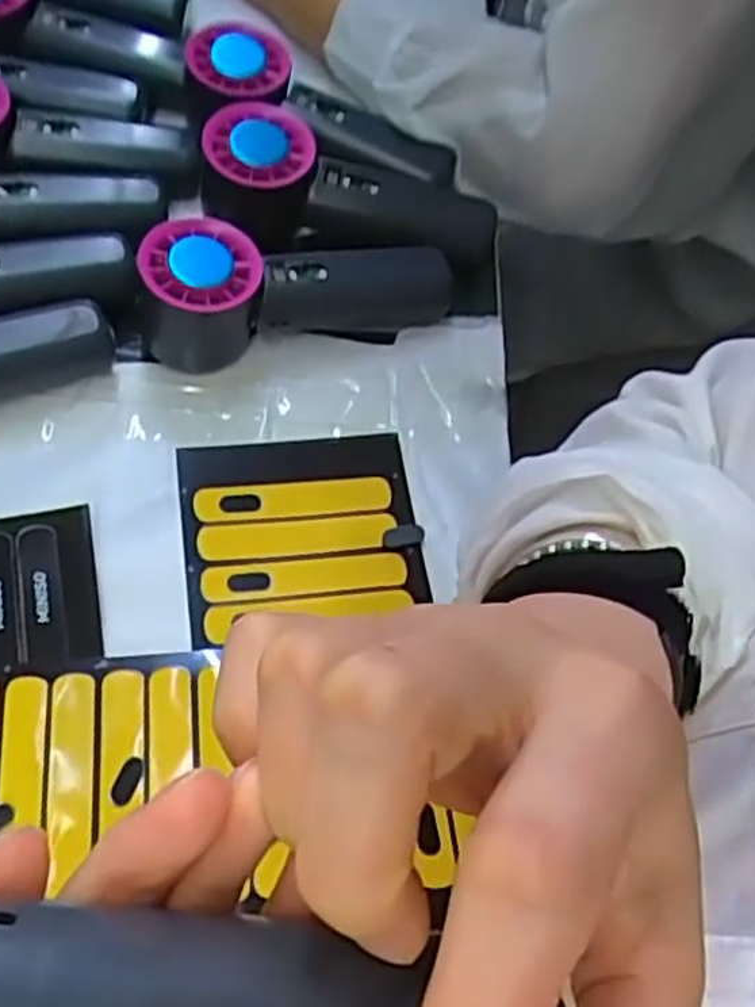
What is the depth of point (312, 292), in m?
0.439
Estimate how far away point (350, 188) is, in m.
0.468
